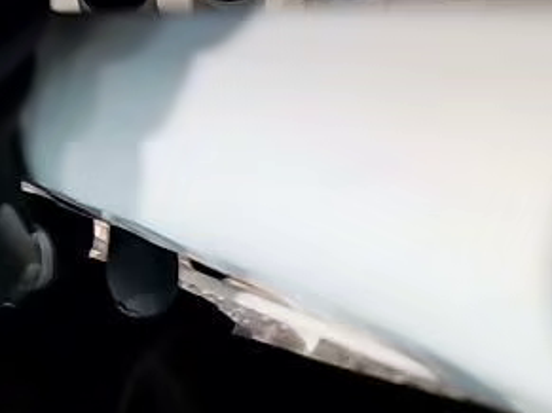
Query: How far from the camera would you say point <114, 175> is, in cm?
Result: 8.5 centimetres.
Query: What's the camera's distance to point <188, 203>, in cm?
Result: 7.9 centimetres.
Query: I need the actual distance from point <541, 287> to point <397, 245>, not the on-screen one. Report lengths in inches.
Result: 0.5 inches.
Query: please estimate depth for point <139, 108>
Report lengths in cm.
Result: 8.2 centimetres.
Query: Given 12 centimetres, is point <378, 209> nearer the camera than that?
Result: Yes.
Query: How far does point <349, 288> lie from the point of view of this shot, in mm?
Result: 71 millimetres.
